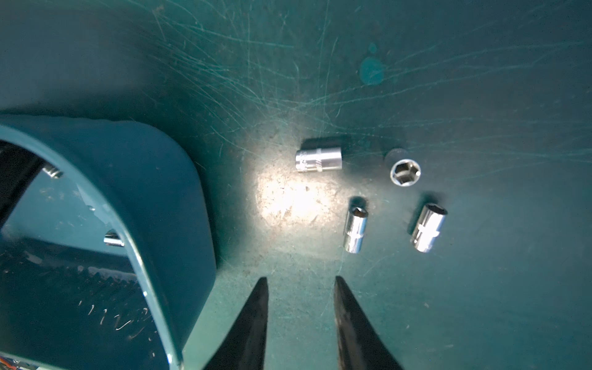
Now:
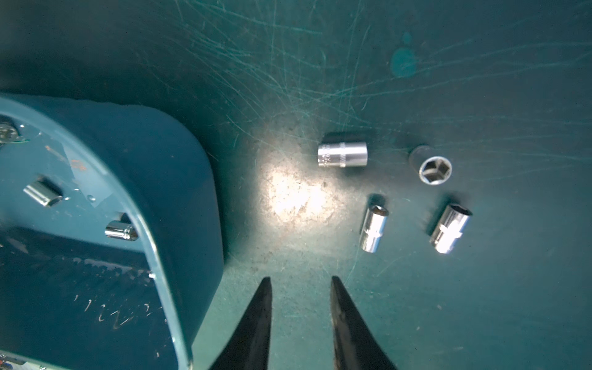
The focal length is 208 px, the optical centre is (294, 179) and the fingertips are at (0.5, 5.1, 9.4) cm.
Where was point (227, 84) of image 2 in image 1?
[209, 97]
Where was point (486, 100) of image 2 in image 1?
[453, 103]
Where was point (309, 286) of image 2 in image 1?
[299, 287]
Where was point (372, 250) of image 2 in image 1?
[354, 251]
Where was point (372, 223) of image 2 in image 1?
[353, 224]
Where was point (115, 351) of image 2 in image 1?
[114, 353]
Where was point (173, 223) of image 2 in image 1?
[158, 231]
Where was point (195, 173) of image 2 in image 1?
[181, 183]
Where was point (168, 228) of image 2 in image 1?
[153, 237]
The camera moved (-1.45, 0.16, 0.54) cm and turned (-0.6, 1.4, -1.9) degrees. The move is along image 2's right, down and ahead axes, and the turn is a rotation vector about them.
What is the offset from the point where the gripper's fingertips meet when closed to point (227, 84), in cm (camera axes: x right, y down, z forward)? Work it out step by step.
In image 1: (209, 97)
Lens distortion: small
With the camera's turn undone = (209, 97) rotated by (0.6, -1.4, 1.9) degrees = (205, 91)
Parallax in x = 205 - 227 = -22 px
Pixels from centre = 205 - 294 = -89 px
Depth = (focal length × move right - pixels from centre × move ahead) / parallax = (208 × (-1.45) - (-89) × 0.54) / (-22) = (-301.6 - (-48.06)) / (-22) = -253.54 / (-22) = 11.5 cm
Right of the camera ≈ -3.7 cm
Down from the camera ≈ -4.9 cm
Offset = (right, down, depth) - fingertips = (-3.7, -4.9, 11.5) - (0.5, 5.1, 9.4) = (-4.2, -10.0, 2.1) cm
If I closed now, would that point be between the fingertips? no
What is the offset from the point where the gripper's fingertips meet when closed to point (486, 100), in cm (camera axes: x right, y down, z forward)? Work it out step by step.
In image 1: (453, 103)
Lens distortion: small
With the camera's turn undone = (453, 103) rotated by (0.6, -1.4, 1.9) degrees = (448, 107)
Parallax in x = 448 - 486 = -38 px
Pixels from centre = 448 - 294 = 154 px
Depth = (focal length × move right - pixels from centre × move ahead) / parallax = (208 × (-1.45) - 154 × 0.54) / (-38) = (-301.6 - 83.16) / (-38) = -384.76 / (-38) = 10.1 cm
Right of the camera ≈ 9.4 cm
Down from the camera ≈ -3.6 cm
Offset = (right, down, depth) - fingertips = (9.4, -3.6, 10.1) - (0.5, 5.1, 9.4) = (8.9, -8.7, 0.7) cm
If I closed now, would that point be between the fingertips? no
